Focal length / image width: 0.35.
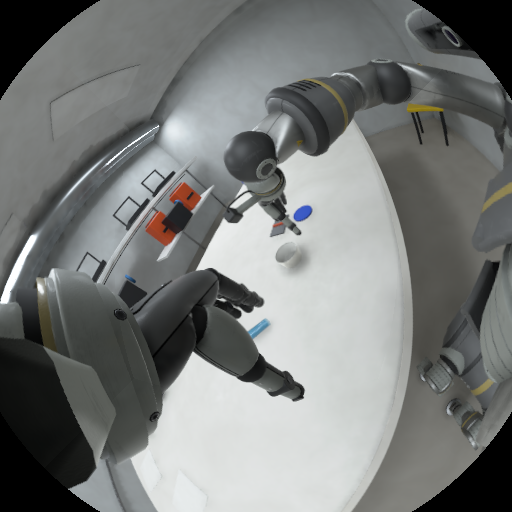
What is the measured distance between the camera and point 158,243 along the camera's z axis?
10.912 feet

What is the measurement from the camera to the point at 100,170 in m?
1.95

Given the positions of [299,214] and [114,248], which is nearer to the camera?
[299,214]

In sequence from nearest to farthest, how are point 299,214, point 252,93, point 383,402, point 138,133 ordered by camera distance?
point 383,402
point 299,214
point 252,93
point 138,133

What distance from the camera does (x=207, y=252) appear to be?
4.501 ft

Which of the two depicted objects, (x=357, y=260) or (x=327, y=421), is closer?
(x=327, y=421)

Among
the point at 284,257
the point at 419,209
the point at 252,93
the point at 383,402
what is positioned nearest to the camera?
the point at 383,402

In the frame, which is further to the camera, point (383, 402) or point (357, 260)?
point (357, 260)

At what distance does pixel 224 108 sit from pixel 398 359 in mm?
3727

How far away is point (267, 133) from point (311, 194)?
2.500 ft

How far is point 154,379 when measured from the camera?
36 millimetres

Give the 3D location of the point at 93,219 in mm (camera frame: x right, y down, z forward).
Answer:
(-3023, -679, 2351)

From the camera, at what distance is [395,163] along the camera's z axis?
4.799ft

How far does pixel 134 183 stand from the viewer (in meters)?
3.01

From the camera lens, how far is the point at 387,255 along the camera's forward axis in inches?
17.29

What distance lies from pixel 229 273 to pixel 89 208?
134.21 inches

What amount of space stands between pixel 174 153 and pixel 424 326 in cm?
506.8

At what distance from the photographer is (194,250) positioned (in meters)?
3.93

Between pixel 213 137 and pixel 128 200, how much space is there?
2.15m

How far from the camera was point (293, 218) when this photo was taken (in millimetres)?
871

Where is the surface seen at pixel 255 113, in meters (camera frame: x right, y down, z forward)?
(-0.009, -2.457, 2.441)

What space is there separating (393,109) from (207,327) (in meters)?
3.43

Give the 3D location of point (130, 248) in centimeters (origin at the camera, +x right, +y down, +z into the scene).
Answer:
(-240.1, -14.3, 288.0)
